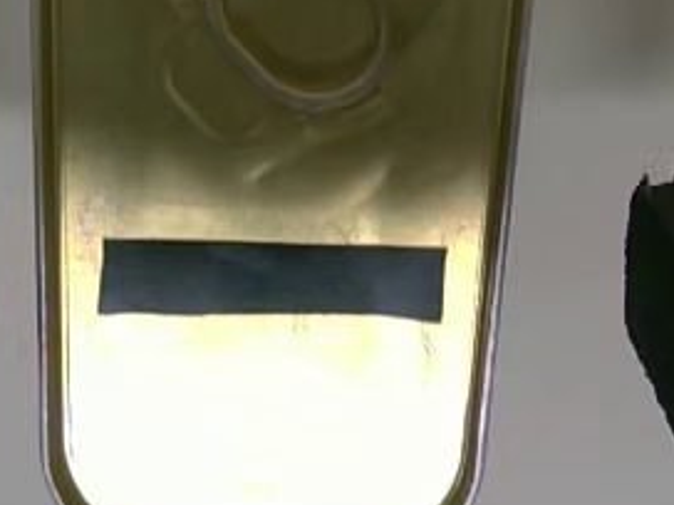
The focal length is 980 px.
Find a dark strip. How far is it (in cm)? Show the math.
Position in the image: (268, 280)
Edge pixels: (101, 275), (443, 284)
Span in pixels = √((443 − 101)² + (284 − 275)²) = 342 px
True span ≈ 4.3 cm
Depth = focal length × true span ÷ span in pixels = 980 × 4.3 ÷ 342 = 12.3 cm
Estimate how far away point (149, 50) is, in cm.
11.4
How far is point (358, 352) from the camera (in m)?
0.125
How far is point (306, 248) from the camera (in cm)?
12.1
